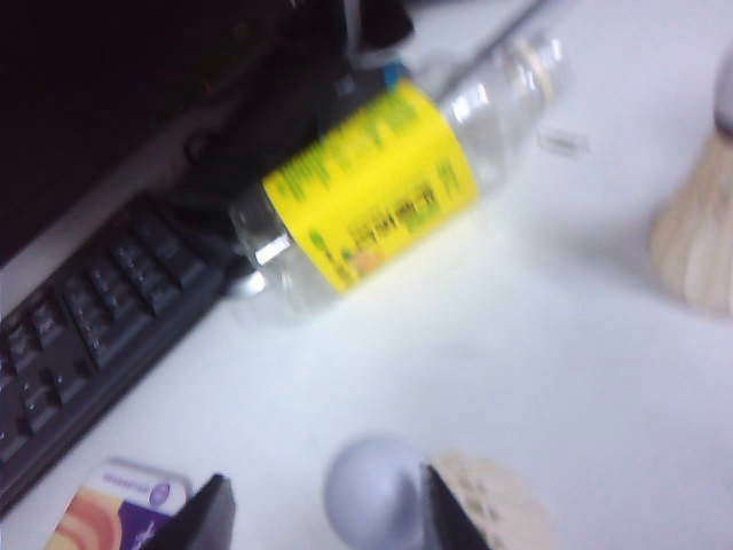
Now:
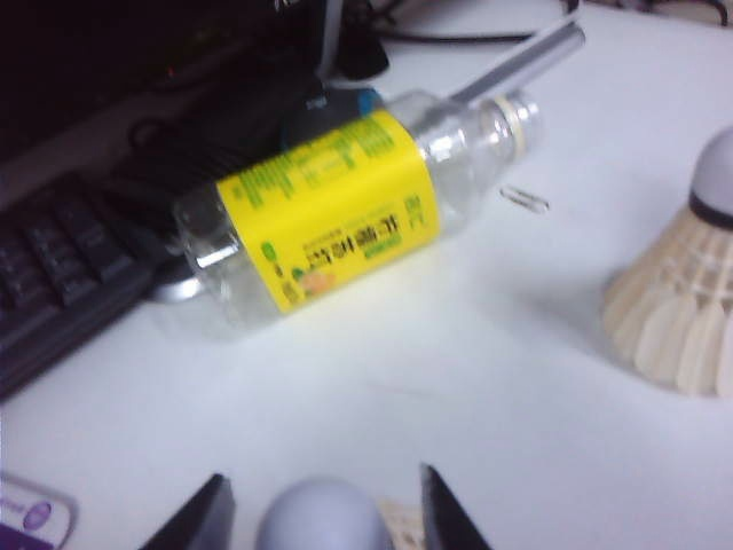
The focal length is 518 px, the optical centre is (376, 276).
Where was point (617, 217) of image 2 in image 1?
[661, 147]
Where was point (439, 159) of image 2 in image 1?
[464, 123]
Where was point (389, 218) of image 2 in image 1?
[426, 190]
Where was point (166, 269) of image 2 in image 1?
[236, 268]
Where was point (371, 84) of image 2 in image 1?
[399, 57]
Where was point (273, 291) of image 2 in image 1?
[327, 275]
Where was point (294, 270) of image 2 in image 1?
[344, 254]
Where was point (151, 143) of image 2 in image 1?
[204, 154]
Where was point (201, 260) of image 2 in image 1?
[259, 258]
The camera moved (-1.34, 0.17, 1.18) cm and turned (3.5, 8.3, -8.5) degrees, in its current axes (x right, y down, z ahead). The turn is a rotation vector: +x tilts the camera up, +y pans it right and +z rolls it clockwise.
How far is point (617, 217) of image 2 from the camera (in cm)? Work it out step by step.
Same point in image 1: (661, 147)
Lens distortion: small
Corrected for the turn = (661, 147) rotated by (-3.5, -8.3, 8.5) degrees = (580, 222)
Disparity in x = 580 − 617 = -37 px
Pixels from centre = 580 − 376 = 204 px
Depth = (focal length × move right − pixels from centre × move ahead) ÷ disparity = (518 × (-1.34) − 204 × 1.18) ÷ (-37) = (-694.12 − 240.72) ÷ (-37) = -934.84 ÷ (-37) = 25.3 cm
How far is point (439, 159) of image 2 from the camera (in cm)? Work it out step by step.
Same point in image 1: (464, 123)
Lens distortion: small
Corrected for the turn = (464, 123) rotated by (-3.5, -8.3, 8.5) degrees = (406, 168)
Disparity in x = 406 − 439 = -33 px
Pixels from centre = 406 − 376 = 30 px
Depth = (focal length × move right − pixels from centre × move ahead) ÷ disparity = (518 × (-1.34) − 30 × 1.18) ÷ (-33) = (-694.12 − 35.4) ÷ (-33) = -729.52 ÷ (-33) = 22.1 cm
